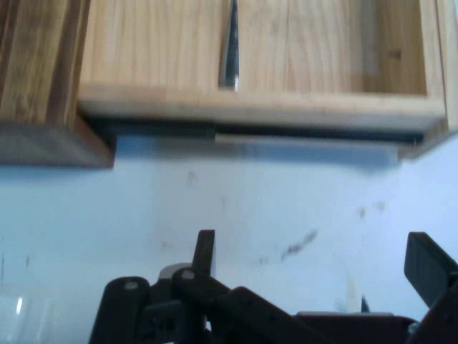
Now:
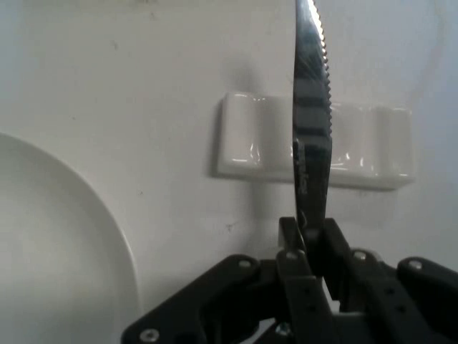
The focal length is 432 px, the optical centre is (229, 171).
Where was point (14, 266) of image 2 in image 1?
out of view
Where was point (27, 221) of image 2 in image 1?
out of view
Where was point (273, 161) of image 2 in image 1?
out of view
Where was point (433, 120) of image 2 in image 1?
out of view
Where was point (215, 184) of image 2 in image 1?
out of view
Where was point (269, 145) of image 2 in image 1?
out of view
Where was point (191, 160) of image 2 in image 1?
out of view
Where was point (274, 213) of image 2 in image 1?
out of view
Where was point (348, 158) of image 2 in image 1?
out of view
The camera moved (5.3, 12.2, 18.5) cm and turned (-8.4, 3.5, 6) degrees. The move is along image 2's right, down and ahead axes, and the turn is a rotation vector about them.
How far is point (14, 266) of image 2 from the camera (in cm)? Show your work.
Same point in image 1: out of view, so can't triangulate
Depth ~ 21.0 cm
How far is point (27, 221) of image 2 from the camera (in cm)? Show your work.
Same point in image 1: out of view, so can't triangulate
Depth ~ 21.2 cm
